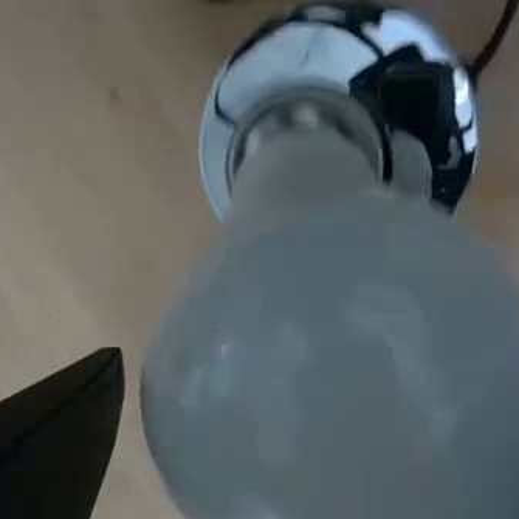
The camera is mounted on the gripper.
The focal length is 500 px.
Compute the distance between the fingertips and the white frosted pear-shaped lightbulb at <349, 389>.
5.1 centimeters
